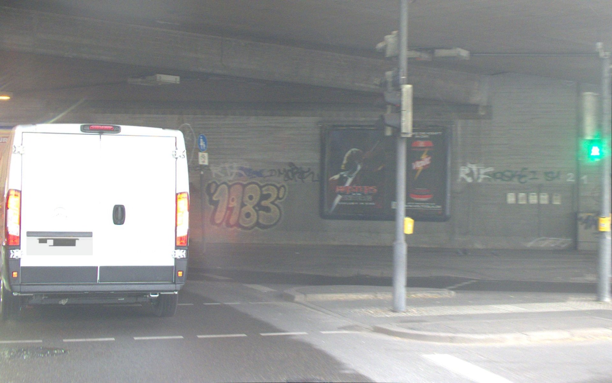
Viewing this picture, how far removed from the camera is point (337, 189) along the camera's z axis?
32382 mm

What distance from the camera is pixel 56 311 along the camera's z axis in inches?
447

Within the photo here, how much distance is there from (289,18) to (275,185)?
15071 millimetres

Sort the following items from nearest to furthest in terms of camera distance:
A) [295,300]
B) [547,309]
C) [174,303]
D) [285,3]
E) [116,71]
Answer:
[174,303]
[547,309]
[295,300]
[285,3]
[116,71]

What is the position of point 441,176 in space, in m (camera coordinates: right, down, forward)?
(3.98, -0.31, 31.58)

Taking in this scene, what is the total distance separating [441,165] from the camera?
31626 mm

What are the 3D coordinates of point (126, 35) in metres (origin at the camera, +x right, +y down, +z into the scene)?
(-3.84, -3.26, 23.57)

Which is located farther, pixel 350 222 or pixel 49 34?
pixel 350 222

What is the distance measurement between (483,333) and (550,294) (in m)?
5.99

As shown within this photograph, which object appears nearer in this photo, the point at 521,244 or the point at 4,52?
the point at 4,52

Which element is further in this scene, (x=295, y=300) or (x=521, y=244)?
(x=521, y=244)

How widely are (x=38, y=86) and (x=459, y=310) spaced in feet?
63.6

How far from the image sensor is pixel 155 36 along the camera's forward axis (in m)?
24.0

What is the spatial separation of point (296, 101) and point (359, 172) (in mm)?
2802

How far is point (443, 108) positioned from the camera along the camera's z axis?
3176 cm

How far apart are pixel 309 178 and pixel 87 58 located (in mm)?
11010

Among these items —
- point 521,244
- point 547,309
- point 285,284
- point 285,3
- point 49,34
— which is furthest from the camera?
point 521,244

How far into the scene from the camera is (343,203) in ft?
106

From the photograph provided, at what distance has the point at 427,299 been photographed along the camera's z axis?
15.2 metres

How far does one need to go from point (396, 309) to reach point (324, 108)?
1919 cm

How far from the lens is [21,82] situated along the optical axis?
1151 inches

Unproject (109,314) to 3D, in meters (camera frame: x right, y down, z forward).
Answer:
(-2.02, 1.31, 11.34)

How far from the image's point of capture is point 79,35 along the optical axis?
75.0ft
